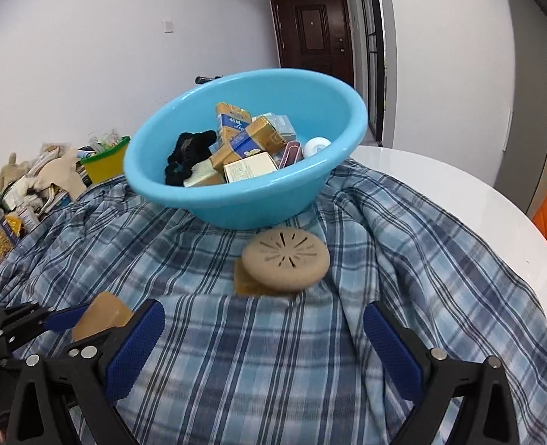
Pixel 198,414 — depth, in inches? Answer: 5.2 in
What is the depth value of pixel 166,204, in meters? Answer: 0.189 m
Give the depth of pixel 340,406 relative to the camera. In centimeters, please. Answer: 13.1 cm
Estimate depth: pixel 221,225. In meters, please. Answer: 0.284 m
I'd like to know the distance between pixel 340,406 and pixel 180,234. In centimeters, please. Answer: 26.1 cm
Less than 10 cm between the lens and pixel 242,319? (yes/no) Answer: no
